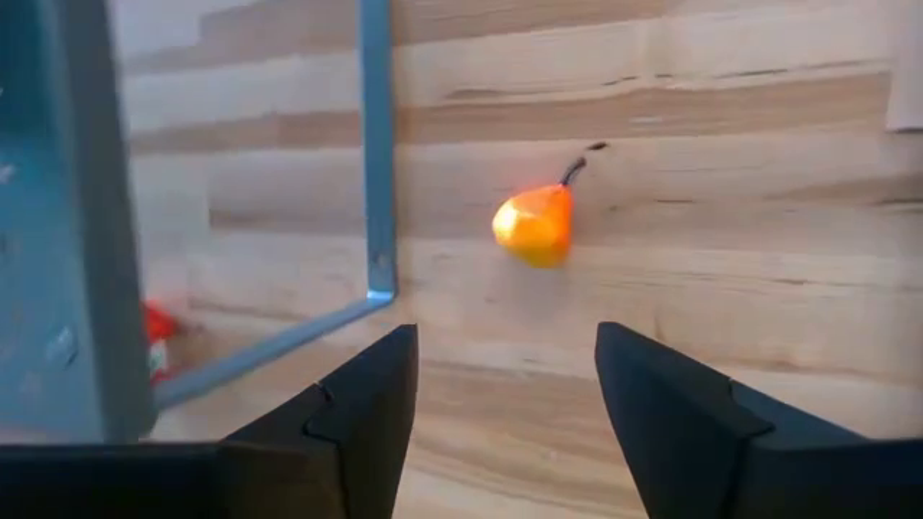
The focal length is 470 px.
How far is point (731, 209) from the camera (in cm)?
17.0
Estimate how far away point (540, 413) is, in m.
0.205
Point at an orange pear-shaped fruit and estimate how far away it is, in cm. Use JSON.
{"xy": [537, 225], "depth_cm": 17.2}
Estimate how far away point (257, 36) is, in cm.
22.8
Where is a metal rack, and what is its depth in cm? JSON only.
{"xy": [87, 216], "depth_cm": 9.6}
